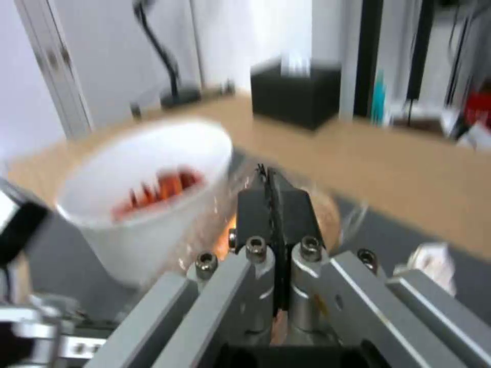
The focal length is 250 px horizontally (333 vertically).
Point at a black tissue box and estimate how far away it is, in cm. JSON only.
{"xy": [296, 91], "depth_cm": 58.2}
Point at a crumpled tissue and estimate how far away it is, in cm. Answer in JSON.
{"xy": [432, 258], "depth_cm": 24.4}
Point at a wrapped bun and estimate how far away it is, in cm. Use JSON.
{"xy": [329, 214], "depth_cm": 29.7}
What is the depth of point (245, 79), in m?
0.888
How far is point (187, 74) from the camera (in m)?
1.056
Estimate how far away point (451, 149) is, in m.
0.455
